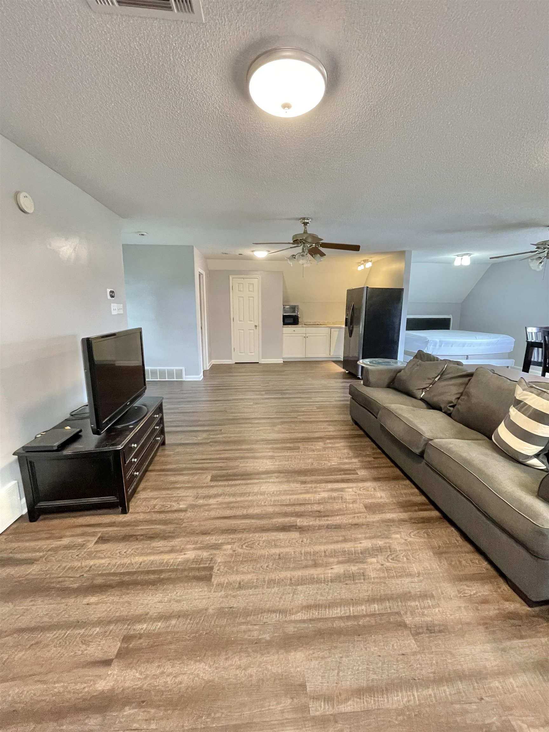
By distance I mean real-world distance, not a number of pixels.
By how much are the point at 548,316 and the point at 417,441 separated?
249 inches

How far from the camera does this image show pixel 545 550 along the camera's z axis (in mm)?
1295

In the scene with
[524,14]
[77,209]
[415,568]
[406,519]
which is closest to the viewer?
[524,14]

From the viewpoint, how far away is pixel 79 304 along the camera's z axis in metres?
2.62

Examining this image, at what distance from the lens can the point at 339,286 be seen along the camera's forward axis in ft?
24.9

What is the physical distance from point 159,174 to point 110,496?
93.8 inches

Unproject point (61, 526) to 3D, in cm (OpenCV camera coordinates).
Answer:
(-136, 102, 190)

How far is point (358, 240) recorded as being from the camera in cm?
468

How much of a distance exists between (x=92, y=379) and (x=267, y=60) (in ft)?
6.09

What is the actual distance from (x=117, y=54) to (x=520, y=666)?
292 cm

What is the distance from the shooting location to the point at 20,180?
6.39 ft

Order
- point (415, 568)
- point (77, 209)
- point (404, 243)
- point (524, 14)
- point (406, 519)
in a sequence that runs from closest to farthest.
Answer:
point (524, 14)
point (415, 568)
point (406, 519)
point (77, 209)
point (404, 243)

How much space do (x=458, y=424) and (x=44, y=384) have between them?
10.5 ft

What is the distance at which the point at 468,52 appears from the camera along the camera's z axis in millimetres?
1179

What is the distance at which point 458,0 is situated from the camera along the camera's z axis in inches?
38.5

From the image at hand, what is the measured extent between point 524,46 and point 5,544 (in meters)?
3.47

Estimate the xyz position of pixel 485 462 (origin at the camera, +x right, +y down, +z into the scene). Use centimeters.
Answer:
(125, 57, 176)

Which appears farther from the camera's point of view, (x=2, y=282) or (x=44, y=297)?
(x=44, y=297)

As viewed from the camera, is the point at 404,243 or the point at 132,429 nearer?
the point at 132,429

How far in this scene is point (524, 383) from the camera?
6.61 feet

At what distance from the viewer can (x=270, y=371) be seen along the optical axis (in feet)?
20.7

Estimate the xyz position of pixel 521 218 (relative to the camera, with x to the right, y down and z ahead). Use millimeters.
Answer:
(2812, -1682, 3393)

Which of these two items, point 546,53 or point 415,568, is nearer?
point 546,53
